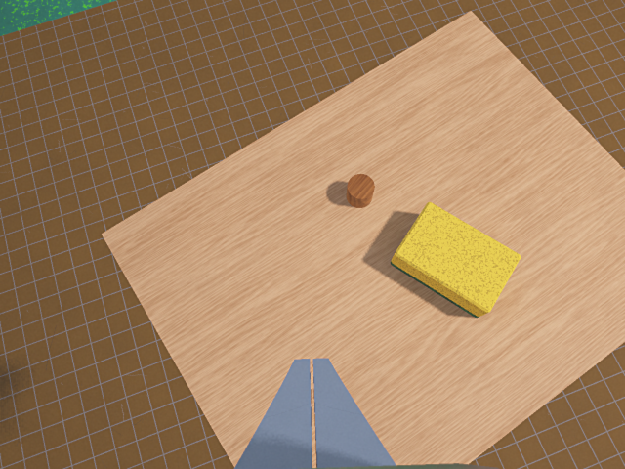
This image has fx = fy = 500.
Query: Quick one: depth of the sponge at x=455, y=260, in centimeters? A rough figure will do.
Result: 43cm
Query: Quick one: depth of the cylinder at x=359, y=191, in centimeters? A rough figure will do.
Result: 46cm
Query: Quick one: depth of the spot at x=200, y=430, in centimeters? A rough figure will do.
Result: 42cm
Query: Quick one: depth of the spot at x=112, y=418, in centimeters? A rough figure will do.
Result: 43cm
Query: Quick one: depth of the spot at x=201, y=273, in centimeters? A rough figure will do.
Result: 47cm
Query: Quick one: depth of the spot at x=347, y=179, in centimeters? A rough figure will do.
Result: 49cm
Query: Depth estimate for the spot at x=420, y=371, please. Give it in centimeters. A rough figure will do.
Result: 43cm
